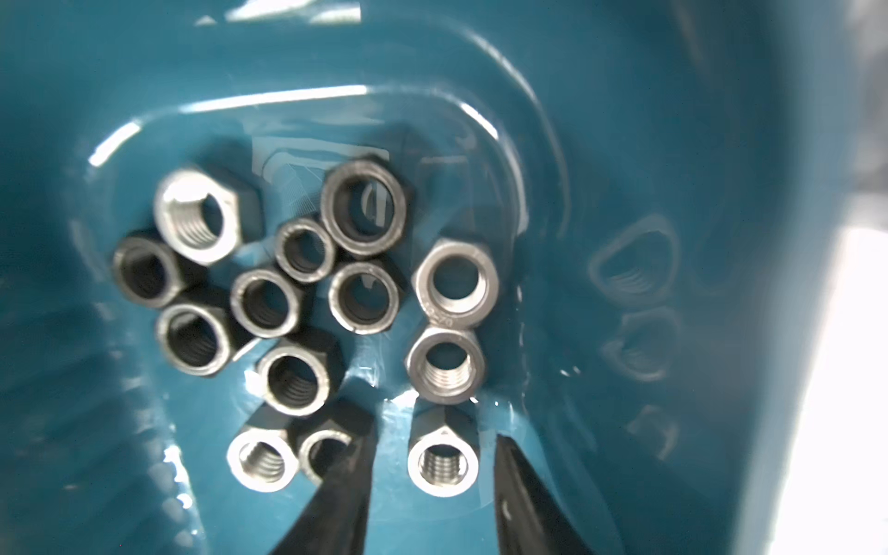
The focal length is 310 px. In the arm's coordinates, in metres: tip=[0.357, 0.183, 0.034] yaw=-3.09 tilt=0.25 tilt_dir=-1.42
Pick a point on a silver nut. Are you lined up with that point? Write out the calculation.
Silver nut: pixel (441, 461)
Spot straight below the gripper: (439, 446)
Offset right in the picture ≈ 0.000 m
Offset up in the picture ≈ -0.011 m
Picture right, in the arm's axes = (cos(yaw), sin(yaw)) = (cos(-3.09), sin(-3.09)) = (-0.999, -0.052)
Picture up, in the arm's axes = (-sin(yaw), cos(yaw)) = (0.052, -0.999)
Move = offset right · picture right + offset up · picture up = 0.000 · (-0.999, -0.052) + (-0.011) · (0.052, -0.999) = (-0.001, 0.011) m
Goal = tip + move = (0.357, 0.183) + (-0.001, 0.011) = (0.356, 0.194) m
Distance to move = √((-0.001)² + 0.011²) = 0.011 m
Lined up (within 0.02 m)? 0.011 < 0.02, so yes
